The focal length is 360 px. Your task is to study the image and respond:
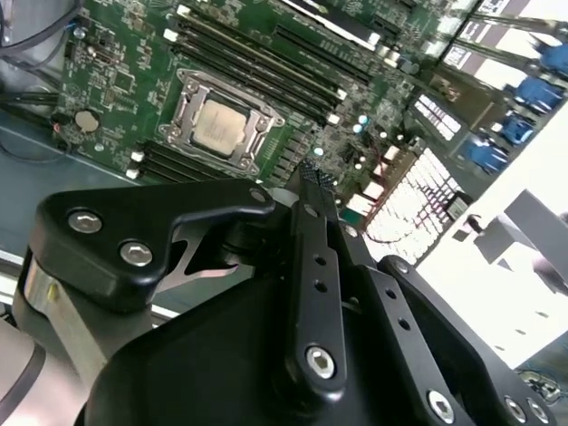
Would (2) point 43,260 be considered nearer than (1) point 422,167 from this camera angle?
Yes

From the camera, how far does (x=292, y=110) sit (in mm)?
323

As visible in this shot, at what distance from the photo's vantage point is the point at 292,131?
1.094ft

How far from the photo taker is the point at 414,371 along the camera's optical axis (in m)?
0.07

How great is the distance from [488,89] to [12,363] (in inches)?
18.89

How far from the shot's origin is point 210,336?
0.07m

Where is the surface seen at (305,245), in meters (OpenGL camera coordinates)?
(0.006, -0.009, -0.096)

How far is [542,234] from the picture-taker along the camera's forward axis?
32.2cm

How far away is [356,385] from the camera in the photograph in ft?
0.23

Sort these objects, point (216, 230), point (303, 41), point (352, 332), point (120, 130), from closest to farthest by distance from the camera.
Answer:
1. point (352, 332)
2. point (216, 230)
3. point (303, 41)
4. point (120, 130)

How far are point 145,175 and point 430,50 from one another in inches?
11.16

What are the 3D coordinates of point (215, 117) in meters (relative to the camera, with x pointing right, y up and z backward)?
(-0.061, 0.085, -0.320)

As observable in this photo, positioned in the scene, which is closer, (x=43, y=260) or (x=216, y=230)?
(x=43, y=260)

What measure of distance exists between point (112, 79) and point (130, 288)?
0.997 feet

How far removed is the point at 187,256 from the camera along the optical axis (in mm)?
97

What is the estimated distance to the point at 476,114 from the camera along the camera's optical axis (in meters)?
0.22

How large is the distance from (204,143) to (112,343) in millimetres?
286

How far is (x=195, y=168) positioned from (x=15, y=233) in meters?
0.16

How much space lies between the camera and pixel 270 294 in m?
0.08

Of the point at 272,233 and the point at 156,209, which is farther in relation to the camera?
the point at 272,233

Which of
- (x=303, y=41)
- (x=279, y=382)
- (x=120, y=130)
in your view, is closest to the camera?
(x=279, y=382)

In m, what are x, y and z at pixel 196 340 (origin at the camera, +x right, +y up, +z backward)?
(-0.016, -0.023, -0.064)

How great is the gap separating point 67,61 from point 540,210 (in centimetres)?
44.7
